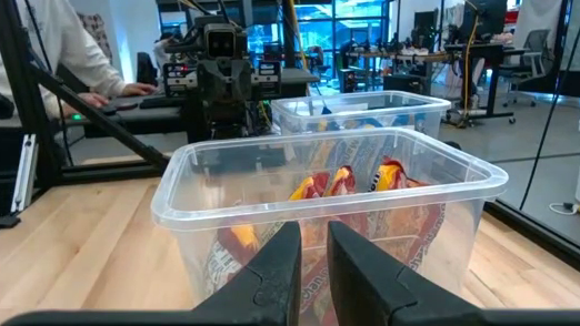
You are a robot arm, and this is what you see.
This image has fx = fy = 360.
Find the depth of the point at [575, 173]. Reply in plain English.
The distance from the camera to the point at [575, 173] comes out to 110.7 in.
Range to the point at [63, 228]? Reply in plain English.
Measured from the camera, the point at [63, 228] is 20.7 in away.
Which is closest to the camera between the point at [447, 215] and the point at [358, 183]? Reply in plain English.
Of the point at [447, 215] and the point at [358, 183], the lower depth value goes to the point at [447, 215].
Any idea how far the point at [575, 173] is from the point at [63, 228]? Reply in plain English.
The actual distance between the point at [575, 173] and the point at [63, 228] is close to 134.9 in.
